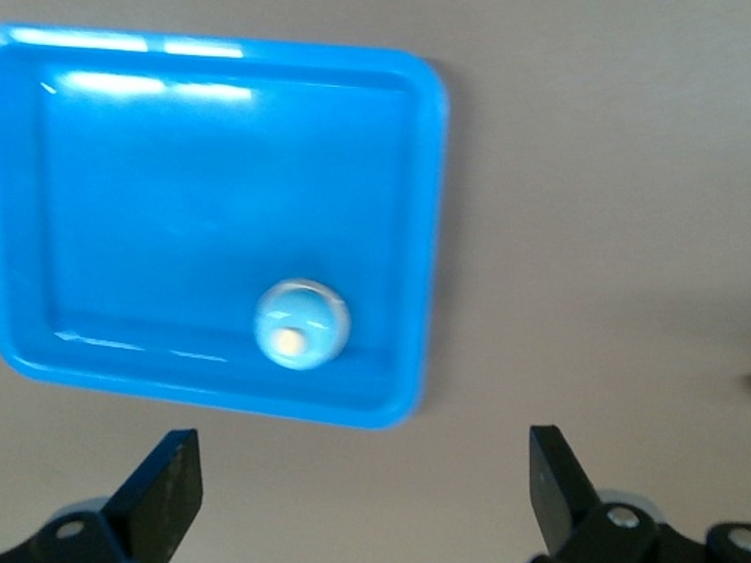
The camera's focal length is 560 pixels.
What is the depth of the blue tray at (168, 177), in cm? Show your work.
True span ≈ 26.3 cm
Edge pixels: (186, 401), (212, 39)
Span in pixels = sqrt((212 - 186)^2 + (401 - 39)^2) = 363 px
Depth = focal length * true span / span in pixels = 560 * 26.3 / 363 = 40.6 cm
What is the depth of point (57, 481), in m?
0.492
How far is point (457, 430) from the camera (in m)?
0.432
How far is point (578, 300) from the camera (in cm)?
39.7
